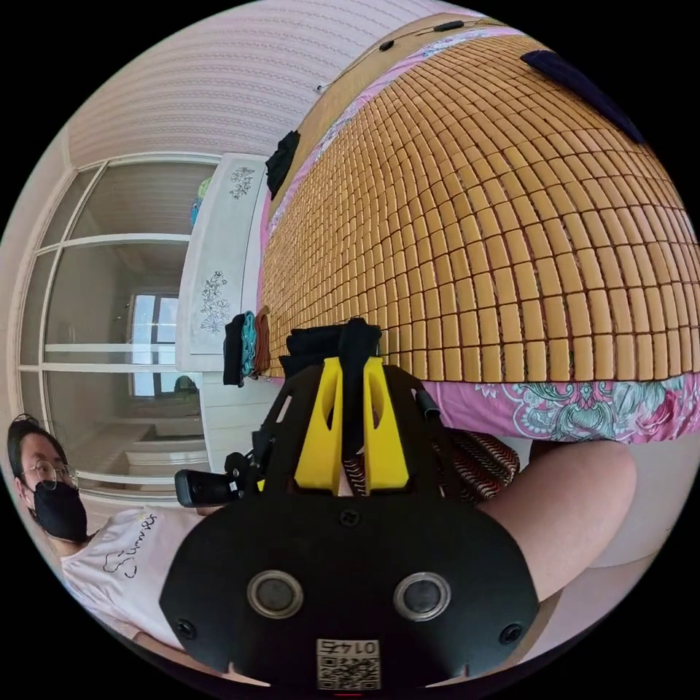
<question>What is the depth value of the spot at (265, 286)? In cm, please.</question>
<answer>About 111.9 centimeters.</answer>
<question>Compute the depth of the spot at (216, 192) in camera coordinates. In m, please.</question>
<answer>About 1.106 meters.</answer>
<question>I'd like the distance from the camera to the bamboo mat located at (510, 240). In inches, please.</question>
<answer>About 6.4 inches.</answer>
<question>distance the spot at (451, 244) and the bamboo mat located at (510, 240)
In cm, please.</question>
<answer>About 8.0 centimeters.</answer>
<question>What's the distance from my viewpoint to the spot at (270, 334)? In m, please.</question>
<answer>About 0.964 meters.</answer>
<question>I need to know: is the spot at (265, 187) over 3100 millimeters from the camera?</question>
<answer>No.</answer>
